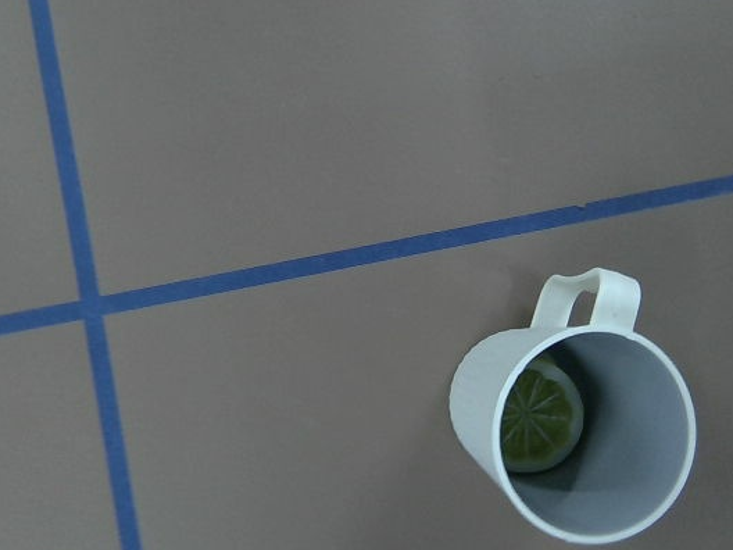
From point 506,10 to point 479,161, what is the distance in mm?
88

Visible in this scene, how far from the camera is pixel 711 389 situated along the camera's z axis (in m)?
0.360

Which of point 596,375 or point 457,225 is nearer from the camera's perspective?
point 596,375

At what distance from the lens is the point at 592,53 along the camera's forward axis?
0.365 m

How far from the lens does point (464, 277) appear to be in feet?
1.155

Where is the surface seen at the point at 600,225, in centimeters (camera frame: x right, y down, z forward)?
(13.0, -2.7, 36.0)

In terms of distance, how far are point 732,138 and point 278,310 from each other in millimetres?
275

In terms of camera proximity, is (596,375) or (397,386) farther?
(397,386)

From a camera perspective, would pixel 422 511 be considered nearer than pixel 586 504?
No

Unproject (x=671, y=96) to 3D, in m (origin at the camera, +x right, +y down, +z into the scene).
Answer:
(0.173, -0.102, 0.368)

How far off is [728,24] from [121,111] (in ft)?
1.133

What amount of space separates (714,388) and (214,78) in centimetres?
32.4

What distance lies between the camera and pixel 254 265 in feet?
1.125

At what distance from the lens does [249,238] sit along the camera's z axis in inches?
13.52

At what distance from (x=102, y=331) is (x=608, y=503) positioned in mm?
258

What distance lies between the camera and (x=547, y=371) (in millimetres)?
334

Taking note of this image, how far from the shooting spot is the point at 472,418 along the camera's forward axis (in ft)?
0.947

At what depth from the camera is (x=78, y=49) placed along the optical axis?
34.2cm

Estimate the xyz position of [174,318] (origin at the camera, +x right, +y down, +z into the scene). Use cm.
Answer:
(-10.1, 2.3, 33.8)

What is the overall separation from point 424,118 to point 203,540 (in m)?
0.252

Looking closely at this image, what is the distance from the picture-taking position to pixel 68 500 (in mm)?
328
